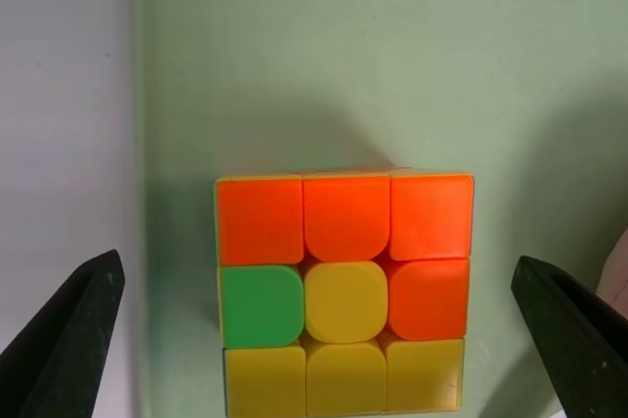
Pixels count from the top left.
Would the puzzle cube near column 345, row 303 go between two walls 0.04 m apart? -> No
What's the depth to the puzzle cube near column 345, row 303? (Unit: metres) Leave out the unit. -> 0.117
